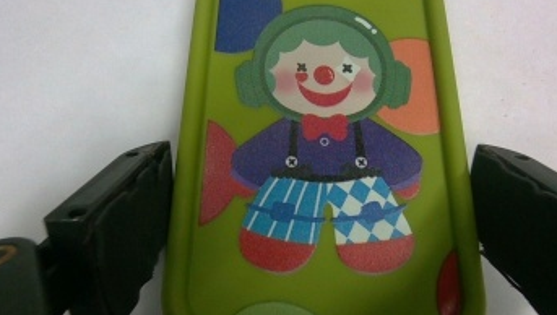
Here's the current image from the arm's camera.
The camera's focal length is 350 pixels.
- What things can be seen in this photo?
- A green, case-like object with a clown picture on it, black gripper fingers on either side, and a whitish surface underneath.
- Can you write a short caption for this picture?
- A cheerful cartoon clown on a green background sits between two black gripper fingers.
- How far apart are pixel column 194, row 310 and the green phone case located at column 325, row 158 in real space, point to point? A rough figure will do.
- 45 mm.
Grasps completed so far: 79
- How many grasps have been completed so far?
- So far, 79 grasps have been completed.
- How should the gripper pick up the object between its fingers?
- Close the fingers gently on its two long side edges, so the printed face isn't scratched.
